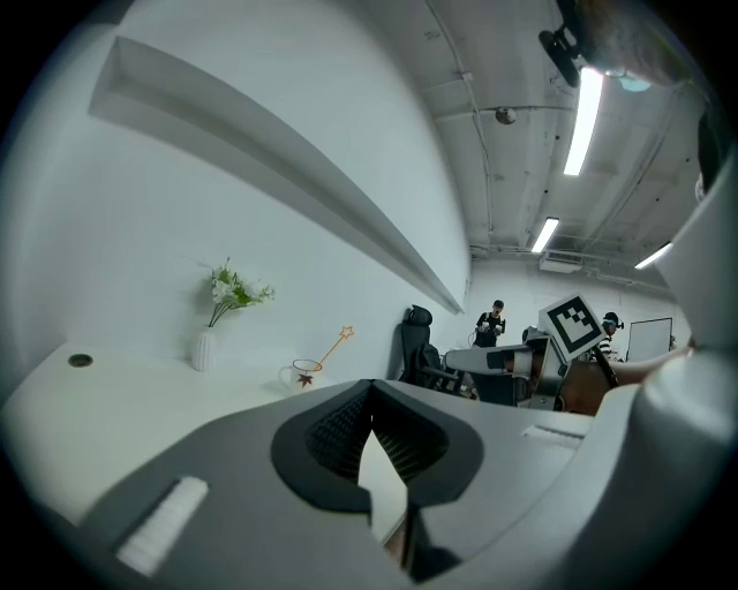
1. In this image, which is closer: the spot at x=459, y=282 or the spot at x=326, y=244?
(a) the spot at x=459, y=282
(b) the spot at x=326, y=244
b
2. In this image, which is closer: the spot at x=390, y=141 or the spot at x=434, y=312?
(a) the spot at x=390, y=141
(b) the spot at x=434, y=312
a
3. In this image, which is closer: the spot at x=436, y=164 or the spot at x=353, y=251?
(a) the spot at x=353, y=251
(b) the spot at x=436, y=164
a
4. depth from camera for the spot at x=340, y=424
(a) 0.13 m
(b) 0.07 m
b
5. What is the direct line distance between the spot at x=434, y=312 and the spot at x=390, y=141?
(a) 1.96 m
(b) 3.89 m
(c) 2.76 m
a
